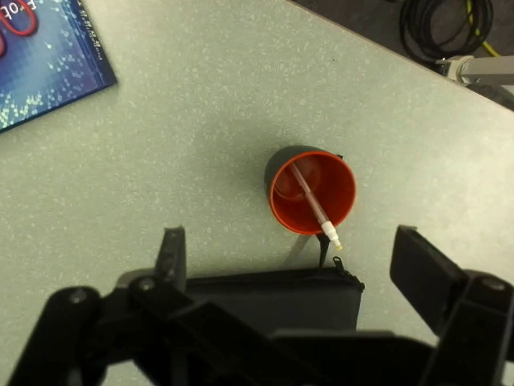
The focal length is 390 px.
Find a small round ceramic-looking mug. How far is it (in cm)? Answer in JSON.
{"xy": [341, 188], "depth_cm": 41.9}
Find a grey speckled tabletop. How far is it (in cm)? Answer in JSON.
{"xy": [172, 161], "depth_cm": 47.0}
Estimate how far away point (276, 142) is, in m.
0.467
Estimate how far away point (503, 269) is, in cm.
52.4
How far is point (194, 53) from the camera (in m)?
0.436
